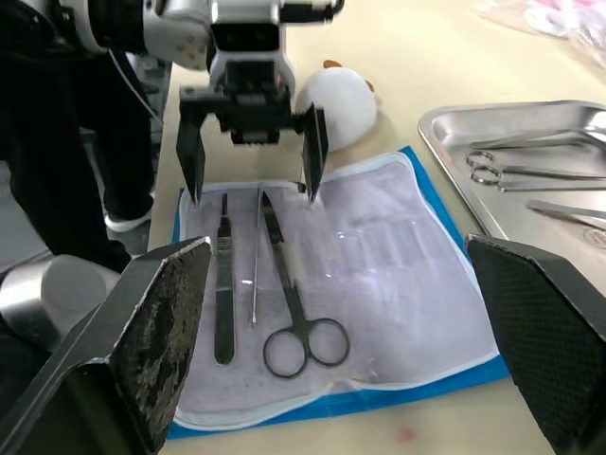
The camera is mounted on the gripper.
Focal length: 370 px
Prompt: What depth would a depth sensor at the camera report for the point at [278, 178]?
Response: 28.1 cm.

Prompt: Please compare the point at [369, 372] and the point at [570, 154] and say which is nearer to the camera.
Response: The point at [369, 372].

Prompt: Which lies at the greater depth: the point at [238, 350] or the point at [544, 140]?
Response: The point at [544, 140].

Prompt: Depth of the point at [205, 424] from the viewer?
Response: 16.3 cm.

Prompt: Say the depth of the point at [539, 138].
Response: 33.2 cm.

